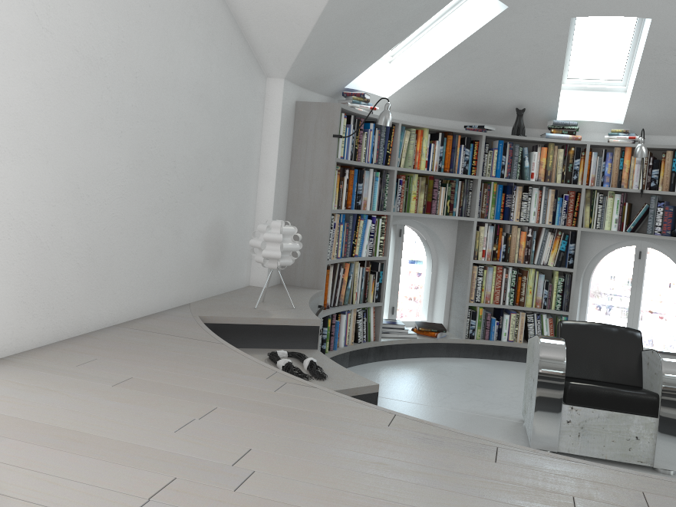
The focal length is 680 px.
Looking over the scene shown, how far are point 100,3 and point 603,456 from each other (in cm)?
357

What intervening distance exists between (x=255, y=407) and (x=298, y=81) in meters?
3.14

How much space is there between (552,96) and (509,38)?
2.91 feet

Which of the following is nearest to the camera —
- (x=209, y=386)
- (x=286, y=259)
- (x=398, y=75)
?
(x=209, y=386)

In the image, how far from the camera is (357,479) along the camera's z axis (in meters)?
1.82

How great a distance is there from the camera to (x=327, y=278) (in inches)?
204

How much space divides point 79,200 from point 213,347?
0.86 meters

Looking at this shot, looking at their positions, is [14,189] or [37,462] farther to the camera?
[14,189]

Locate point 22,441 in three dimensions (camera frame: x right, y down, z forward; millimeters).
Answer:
(-850, 506, 1837)

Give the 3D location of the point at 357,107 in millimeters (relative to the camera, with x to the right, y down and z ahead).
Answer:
(159, -1158, 5358)

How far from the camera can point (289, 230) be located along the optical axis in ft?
13.2

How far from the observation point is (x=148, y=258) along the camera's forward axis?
349 centimetres

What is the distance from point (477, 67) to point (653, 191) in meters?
1.85

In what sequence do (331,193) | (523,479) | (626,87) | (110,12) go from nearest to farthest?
(523,479) < (110,12) < (331,193) < (626,87)

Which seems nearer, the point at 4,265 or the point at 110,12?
the point at 4,265

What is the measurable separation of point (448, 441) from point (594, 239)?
482 cm

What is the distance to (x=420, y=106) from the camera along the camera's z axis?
6.08 m

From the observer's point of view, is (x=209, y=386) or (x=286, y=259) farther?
(x=286, y=259)

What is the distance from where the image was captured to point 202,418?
7.02ft

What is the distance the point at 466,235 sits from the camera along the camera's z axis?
6.30m

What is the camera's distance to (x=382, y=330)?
19.9 ft

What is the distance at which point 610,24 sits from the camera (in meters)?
18.0

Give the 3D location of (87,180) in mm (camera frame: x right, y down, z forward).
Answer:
(-1092, -317, 2917)
